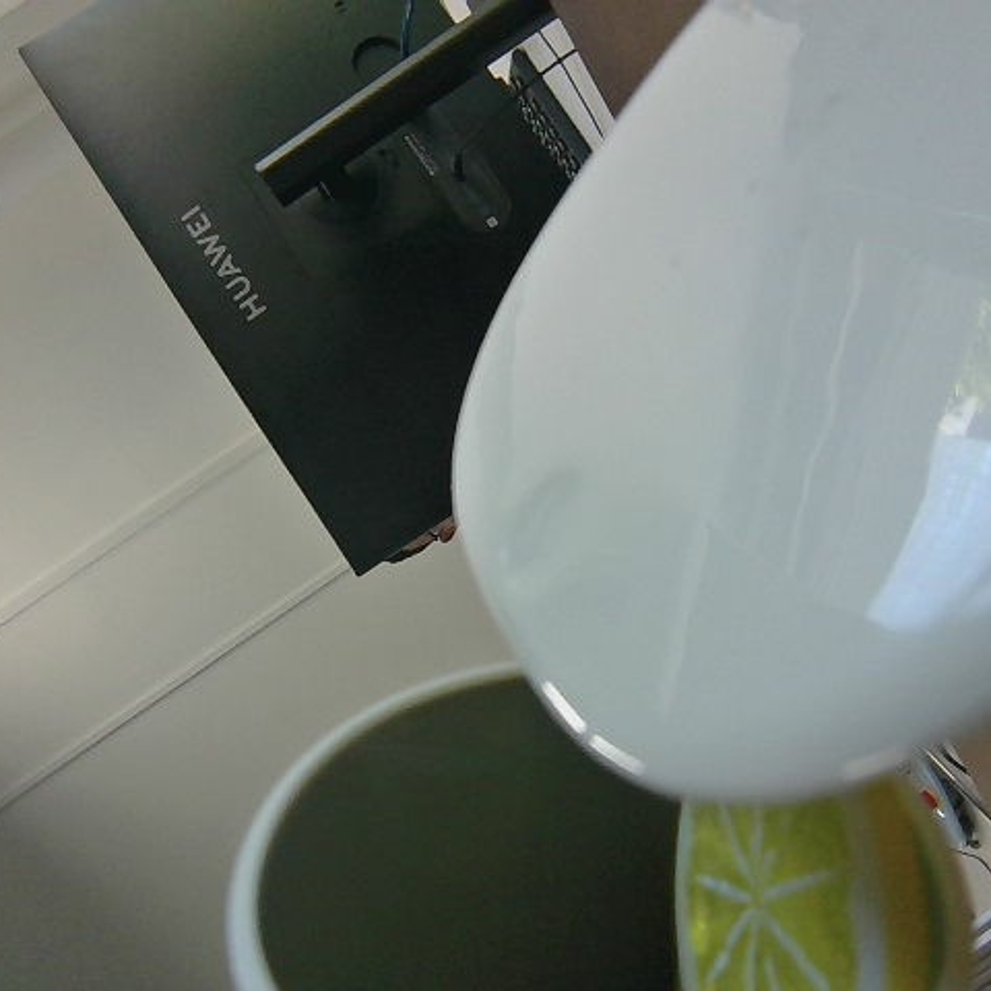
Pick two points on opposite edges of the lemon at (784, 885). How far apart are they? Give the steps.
True span ~ 4.0 cm
Opposite edges: (678, 885), (961, 885)
Apparent span = 961 - 678 = 283 px
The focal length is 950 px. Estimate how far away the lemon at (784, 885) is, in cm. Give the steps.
Depth = focal length * true span / apparent span = 950 * 4.0 / 283 = 13.4 cm
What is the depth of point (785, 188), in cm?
10.3
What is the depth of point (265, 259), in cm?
76.5
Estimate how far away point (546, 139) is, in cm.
78.8
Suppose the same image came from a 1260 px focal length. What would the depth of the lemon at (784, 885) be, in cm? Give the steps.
Depth = focal length * true span / apparent span = 1260 * 4.0 / 283 = 17.8 cm
